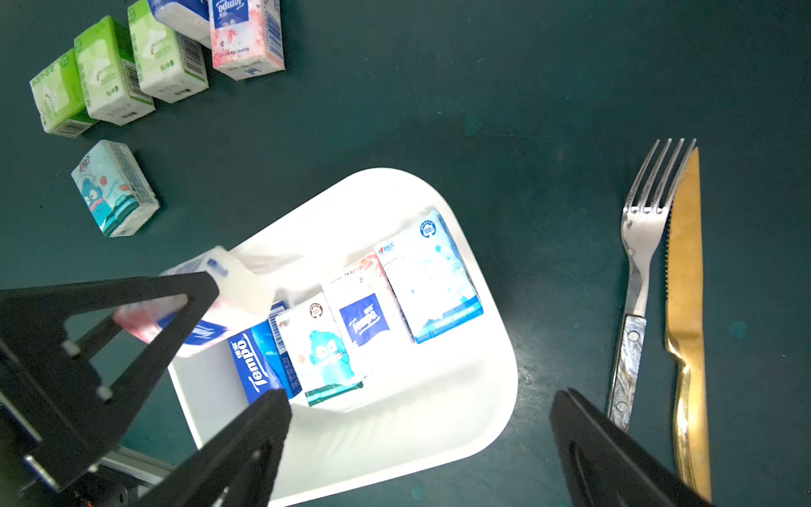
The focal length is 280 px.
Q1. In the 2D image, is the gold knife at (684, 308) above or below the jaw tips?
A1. above

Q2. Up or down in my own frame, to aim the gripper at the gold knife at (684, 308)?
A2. down

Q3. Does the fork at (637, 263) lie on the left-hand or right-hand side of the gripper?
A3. right

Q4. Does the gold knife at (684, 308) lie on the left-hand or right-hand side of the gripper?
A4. right

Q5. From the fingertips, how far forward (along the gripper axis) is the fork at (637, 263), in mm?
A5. 106 millimeters

